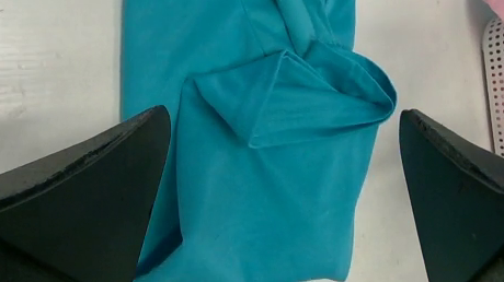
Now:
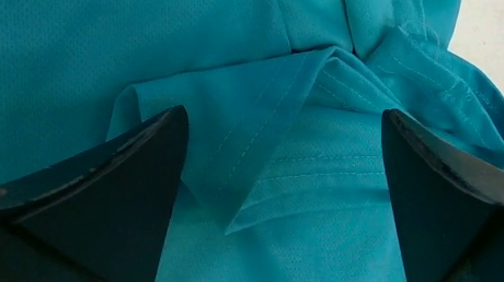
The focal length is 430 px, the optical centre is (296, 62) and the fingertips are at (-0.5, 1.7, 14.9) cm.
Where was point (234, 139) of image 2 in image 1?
[243, 103]
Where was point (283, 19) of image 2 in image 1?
[257, 40]
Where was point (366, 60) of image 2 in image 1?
[304, 57]
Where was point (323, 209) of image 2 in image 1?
[294, 141]
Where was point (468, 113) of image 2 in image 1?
[364, 82]
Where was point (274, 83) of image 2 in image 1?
[258, 73]
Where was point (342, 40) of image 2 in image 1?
[289, 47]
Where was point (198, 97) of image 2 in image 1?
[222, 82]
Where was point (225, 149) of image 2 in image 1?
[240, 108]
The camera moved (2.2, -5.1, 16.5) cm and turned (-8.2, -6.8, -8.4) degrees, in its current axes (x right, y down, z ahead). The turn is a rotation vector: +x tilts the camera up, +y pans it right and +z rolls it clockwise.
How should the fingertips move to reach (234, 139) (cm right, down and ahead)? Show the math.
Match in image 1: (243, 103)
Lens distortion: small
With the camera's turn undone = (243, 103) rotated by (8.2, 6.8, 8.4) degrees = (293, 37)
Shift in y = 37 - 139 = -102 px
Pixels from centre = 37 - 62 = -25 px
Depth = (focal length * move down - pixels from centre * move ahead) / shift = (430 * (-5.1) - (-25) * 16.5) / (-102) = (-2193 - (-412.5)) / (-102) = -1780.5 / (-102) = 17.5 cm
Right of the camera = (x - centre x) * depth / focal length = (234 - 296) * 17.5 / 430 = -2.5 cm
Down from the camera = (y - centre y) * depth / focal length = (139 - 62) * 17.5 / 430 = 3.1 cm
From the fingertips = (right, down, depth) - fingertips = (-2.5, 3.1, 17.5) - (-0.5, 1.7, 14.9) = (-2.0, 1.4, 2.6) cm
Is that point where the fingertips would close? no
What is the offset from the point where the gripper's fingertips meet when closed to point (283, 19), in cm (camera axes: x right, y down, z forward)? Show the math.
Match in image 1: (257, 40)
Lens distortion: small
With the camera's turn undone = (257, 40) rotated by (8.2, 6.8, 8.4) degrees = (316, -24)
Shift in y = -24 - 19 = -43 px
Pixels from centre = -24 - 62 = -86 px
Depth = (focal length * move down - pixels from centre * move ahead) / shift = (430 * (-5.1) - (-86) * 16.5) / (-43) = (-2193 - (-1419)) / (-43) = -774 / (-43) = 18.0 cm
Right of the camera = (x - centre x) * depth / focal length = (283 - 296) * 18.0 / 430 = -0.5 cm
Down from the camera = (y - centre y) * depth / focal length = (19 - 62) * 18.0 / 430 = -1.8 cm
From the fingertips = (right, down, depth) - fingertips = (-0.5, -1.8, 18.0) - (-0.5, 1.7, 14.9) = (0.0, -3.5, 3.1) cm
Is that point where the fingertips would close? no
